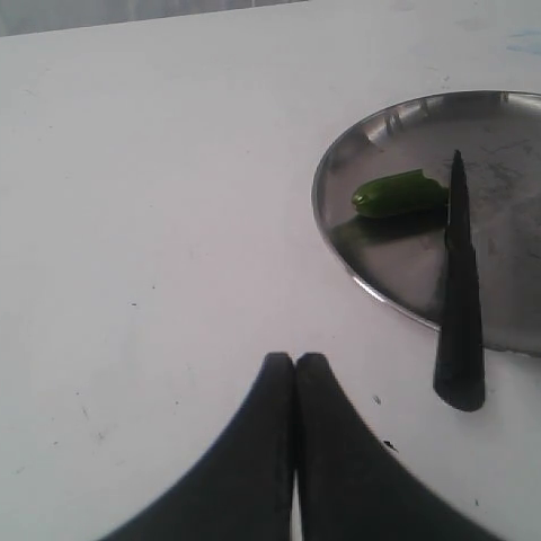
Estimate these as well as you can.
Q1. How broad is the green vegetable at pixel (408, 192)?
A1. roughly 2.5 centimeters

